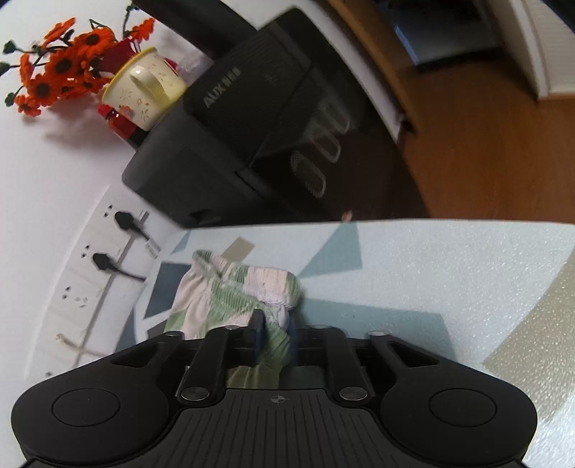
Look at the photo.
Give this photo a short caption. Crumpled cloth on a patterned countertop
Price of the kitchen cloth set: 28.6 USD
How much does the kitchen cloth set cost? The kitchen cloth set costs 28.6 USD.
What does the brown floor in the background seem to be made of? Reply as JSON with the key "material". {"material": "wood"}
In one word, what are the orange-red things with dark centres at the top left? Flowers
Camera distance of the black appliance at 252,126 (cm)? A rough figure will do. 24 cm
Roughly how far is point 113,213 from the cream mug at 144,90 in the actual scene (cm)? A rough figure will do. 26 cm
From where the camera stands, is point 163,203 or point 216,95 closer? Point 216,95
